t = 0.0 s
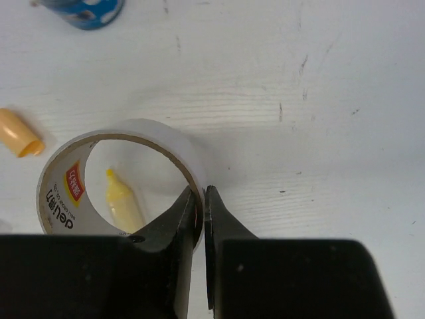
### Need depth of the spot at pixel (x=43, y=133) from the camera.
233 millimeters

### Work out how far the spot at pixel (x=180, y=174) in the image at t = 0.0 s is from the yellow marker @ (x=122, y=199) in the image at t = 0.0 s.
54 millimeters

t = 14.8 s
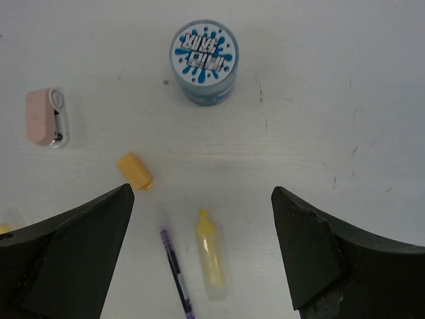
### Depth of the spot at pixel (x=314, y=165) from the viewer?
302 millimeters

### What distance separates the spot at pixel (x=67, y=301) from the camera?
85 millimeters

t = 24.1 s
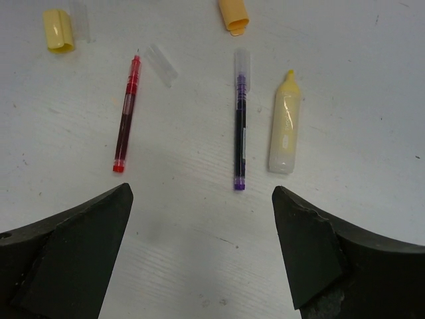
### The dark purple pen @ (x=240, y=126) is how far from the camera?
245 millimeters

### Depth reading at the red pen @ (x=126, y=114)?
241 millimeters

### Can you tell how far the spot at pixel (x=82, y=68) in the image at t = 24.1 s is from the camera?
254 millimeters

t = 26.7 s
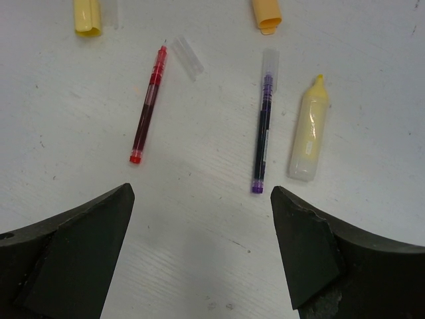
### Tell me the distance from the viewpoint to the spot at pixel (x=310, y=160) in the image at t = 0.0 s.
228 millimeters

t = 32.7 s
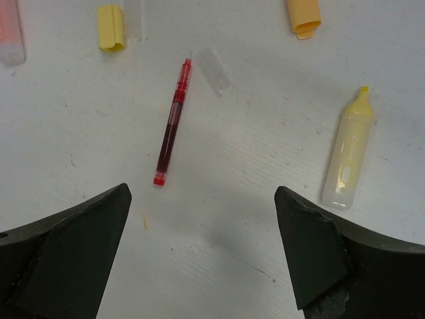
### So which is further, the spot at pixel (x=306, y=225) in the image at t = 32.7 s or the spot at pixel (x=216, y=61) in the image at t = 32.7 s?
The spot at pixel (x=216, y=61) in the image at t = 32.7 s

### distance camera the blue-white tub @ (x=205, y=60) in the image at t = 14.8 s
235 millimeters

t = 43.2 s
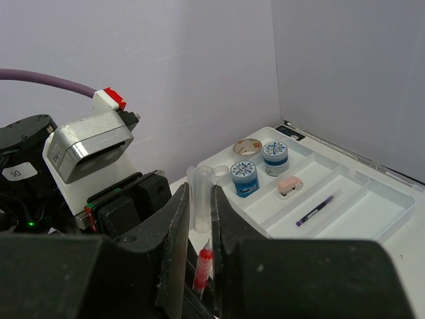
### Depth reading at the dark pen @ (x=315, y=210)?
568 millimeters

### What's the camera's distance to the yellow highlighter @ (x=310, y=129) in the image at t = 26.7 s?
233 millimeters

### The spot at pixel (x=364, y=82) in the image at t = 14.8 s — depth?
301 millimeters

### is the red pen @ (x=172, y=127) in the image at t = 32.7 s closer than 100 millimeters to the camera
No

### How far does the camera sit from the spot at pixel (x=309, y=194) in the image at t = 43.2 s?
607 millimeters

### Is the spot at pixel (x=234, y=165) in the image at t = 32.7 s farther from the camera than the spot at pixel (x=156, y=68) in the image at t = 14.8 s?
No

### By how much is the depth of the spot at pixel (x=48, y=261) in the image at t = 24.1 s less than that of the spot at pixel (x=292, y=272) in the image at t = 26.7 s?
39 millimeters

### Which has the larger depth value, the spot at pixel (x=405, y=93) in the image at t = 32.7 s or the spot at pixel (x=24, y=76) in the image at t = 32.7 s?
The spot at pixel (x=24, y=76) in the image at t = 32.7 s

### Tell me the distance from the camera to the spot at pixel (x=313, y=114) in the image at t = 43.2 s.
782 millimeters

